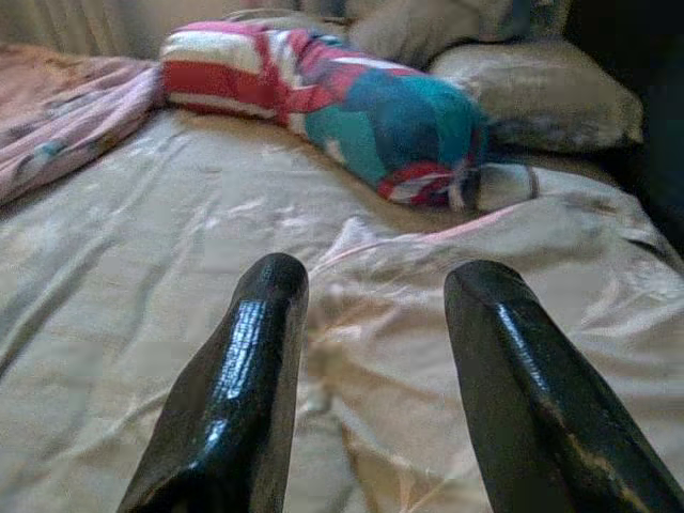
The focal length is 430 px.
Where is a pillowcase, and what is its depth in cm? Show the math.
Pixel: (407, 32)
Edge pixels: (350, 34), (522, 34)
Span in pixels = 522 − 350 = 172 px
Physical span ≈ 39.8 cm
Depth = focal length × physical span ÷ span in pixels = 430 × 39.8 ÷ 172 = 99.5 cm
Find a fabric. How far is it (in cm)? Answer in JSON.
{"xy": [67, 106], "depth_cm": 93.0}
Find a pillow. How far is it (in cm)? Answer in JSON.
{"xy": [547, 98], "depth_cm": 78.1}
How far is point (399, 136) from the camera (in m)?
0.64
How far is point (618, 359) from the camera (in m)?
0.35
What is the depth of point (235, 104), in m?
0.95
